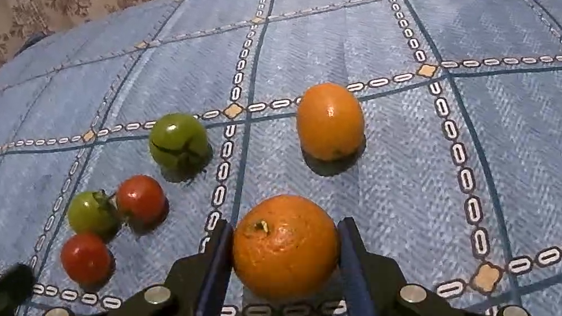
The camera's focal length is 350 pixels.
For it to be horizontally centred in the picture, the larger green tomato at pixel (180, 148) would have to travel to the right.
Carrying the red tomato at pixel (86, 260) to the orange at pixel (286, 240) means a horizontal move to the right in the frame.
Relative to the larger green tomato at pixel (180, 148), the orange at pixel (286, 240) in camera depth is closer.
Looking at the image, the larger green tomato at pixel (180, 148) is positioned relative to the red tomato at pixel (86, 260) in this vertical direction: up.
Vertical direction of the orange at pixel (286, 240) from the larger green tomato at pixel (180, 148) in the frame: down
